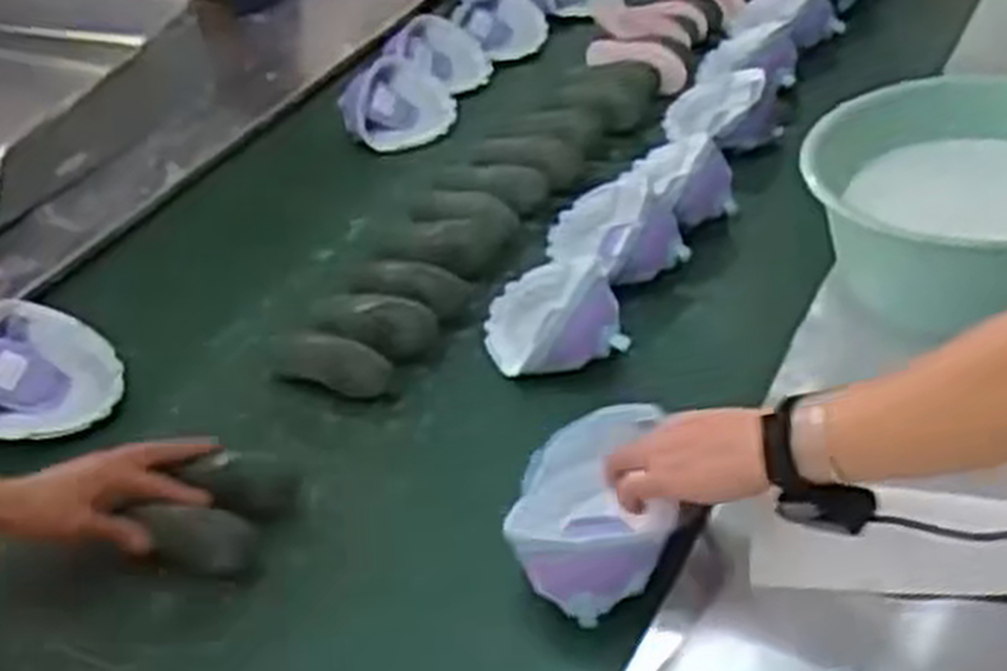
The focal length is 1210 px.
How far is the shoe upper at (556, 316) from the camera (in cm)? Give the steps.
Edges: (485, 345), (616, 296)
Actual span ≈ 13.2 cm
Span in the image = √((616 − 485)² + (345 − 296)²) = 140 px
Distance from the camera = focal length × actual span ÷ span in the image = 1210 × 13.2 ÷ 140 = 114.1 cm
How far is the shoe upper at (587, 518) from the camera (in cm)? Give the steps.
Edges: (592, 411), (592, 627)
Actual span ≈ 17.0 cm
Span in the image = 627 − 411 = 216 px
Distance from the camera = focal length × actual span ÷ span in the image = 1210 × 17.0 ÷ 216 = 95.2 cm
